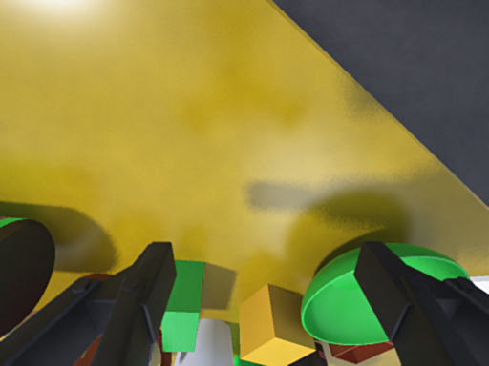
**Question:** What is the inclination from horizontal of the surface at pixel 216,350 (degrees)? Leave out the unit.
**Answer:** 83

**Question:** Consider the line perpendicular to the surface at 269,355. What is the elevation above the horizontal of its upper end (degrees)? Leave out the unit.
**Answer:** 90

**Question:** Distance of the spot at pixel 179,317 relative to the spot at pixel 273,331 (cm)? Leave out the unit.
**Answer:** 8.0

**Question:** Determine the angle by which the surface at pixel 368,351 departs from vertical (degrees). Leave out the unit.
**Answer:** 0

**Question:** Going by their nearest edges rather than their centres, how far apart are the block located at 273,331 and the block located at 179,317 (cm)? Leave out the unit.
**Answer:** 4.2

